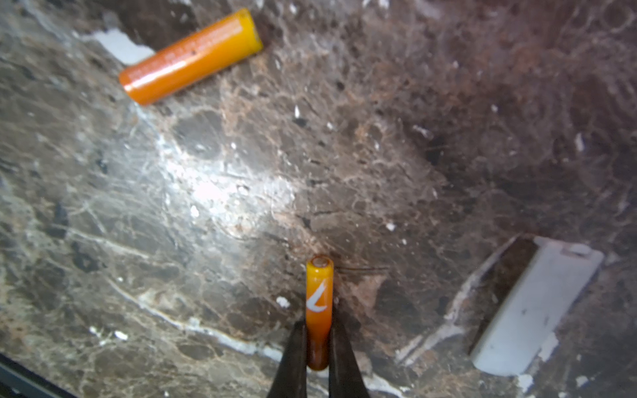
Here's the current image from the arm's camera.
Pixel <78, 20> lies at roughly 2.8 in from the camera.
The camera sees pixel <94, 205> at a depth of 3.3 in.
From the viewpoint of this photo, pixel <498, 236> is 3.5 in away.
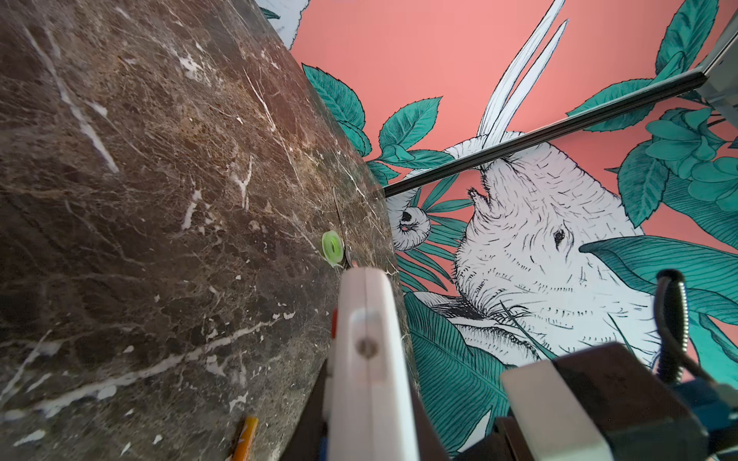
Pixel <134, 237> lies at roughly 6.9 in from the camera.
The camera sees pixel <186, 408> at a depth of 6.9 in.
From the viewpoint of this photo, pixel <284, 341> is 11.0 in away.
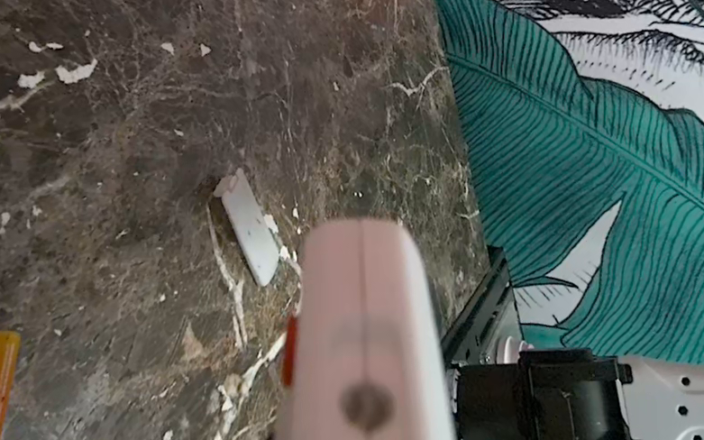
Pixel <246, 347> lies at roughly 12.9 in from the camera.
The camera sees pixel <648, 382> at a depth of 18.2 in.
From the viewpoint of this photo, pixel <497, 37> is 30.4 in away.
